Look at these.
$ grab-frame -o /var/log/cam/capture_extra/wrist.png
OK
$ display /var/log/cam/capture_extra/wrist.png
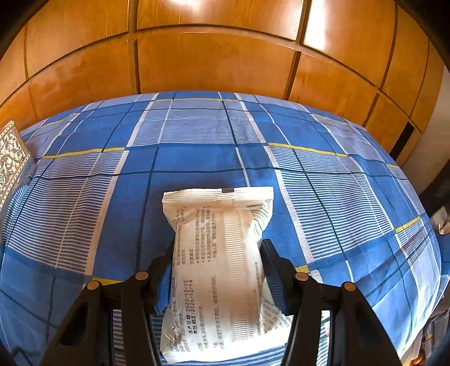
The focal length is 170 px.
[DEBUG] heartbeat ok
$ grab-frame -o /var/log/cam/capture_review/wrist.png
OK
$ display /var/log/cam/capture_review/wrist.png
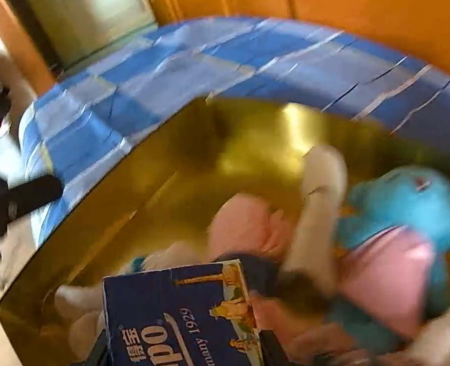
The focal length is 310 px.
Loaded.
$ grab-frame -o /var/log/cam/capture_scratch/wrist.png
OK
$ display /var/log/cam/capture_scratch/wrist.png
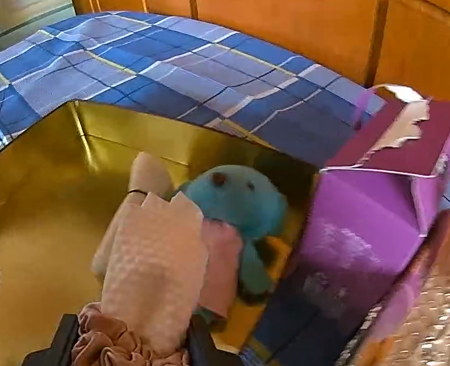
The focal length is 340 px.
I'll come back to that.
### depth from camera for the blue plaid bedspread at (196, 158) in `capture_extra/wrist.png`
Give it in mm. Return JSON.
{"result_mm": 186}

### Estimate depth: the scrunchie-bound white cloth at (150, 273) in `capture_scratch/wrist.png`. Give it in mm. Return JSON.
{"result_mm": 111}

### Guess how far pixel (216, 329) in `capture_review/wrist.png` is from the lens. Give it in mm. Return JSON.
{"result_mm": 93}

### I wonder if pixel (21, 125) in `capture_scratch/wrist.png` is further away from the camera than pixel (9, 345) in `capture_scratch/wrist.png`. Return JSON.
{"result": true}

